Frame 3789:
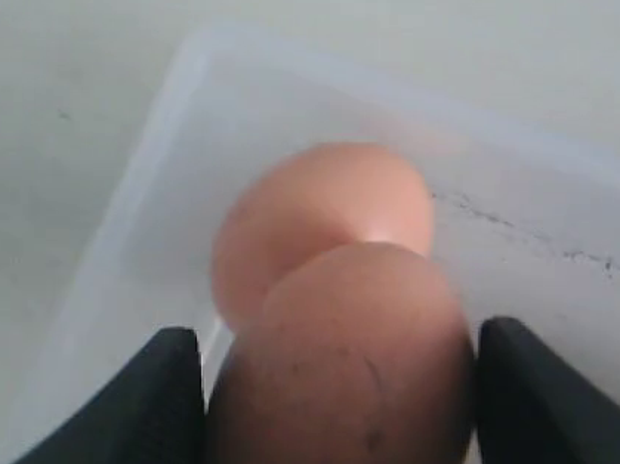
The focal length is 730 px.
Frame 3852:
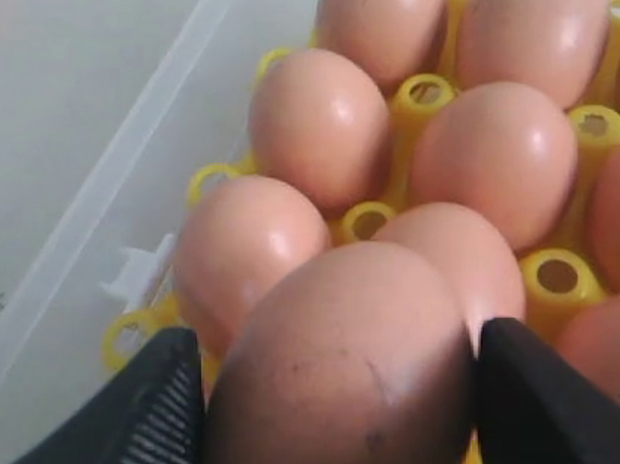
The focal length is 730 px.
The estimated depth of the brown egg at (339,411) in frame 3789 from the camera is 4.1 inches.
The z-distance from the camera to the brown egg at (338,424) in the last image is 4.0 inches.
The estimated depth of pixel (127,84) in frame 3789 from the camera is 9.2 inches.
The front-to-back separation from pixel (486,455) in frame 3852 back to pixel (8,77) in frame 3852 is 8.0 inches.
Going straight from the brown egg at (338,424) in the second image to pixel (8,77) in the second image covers 10.7 inches.
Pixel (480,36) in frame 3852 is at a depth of 7.4 inches.
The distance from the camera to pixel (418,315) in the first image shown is 4.3 inches.
